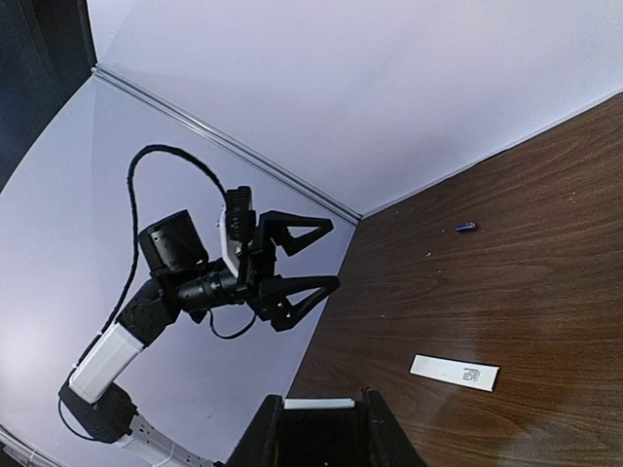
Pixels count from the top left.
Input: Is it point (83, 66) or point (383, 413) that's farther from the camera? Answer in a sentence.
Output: The more distant is point (83, 66).
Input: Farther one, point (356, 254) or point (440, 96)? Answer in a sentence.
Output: The more distant is point (356, 254).
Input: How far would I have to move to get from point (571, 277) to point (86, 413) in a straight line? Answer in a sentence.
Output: They're about 67.8 cm apart.
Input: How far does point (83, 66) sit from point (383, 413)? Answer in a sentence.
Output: It comes to 319.3 cm.
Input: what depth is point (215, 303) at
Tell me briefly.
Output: Depth: 37.1 cm.
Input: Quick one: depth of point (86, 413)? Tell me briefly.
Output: About 36.8 cm.
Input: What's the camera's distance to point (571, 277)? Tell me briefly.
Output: Approximately 28.3 cm.
